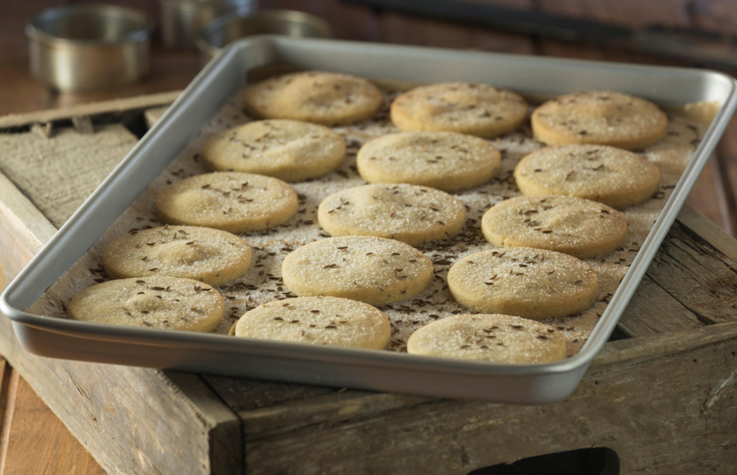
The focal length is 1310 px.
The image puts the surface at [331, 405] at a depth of 60.6 centimeters.
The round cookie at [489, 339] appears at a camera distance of 63.3 centimeters.
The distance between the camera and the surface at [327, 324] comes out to 64.4 centimeters.
